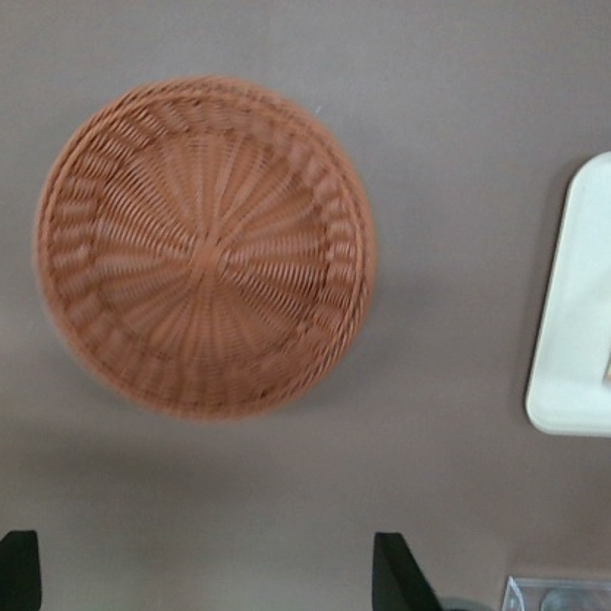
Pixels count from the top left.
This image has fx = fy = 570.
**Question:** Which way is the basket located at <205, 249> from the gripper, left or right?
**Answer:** left

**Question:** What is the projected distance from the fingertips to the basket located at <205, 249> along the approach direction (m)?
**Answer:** 0.388

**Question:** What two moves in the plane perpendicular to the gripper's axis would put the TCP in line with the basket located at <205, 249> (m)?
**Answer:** left: 0.030 and up: 0.092

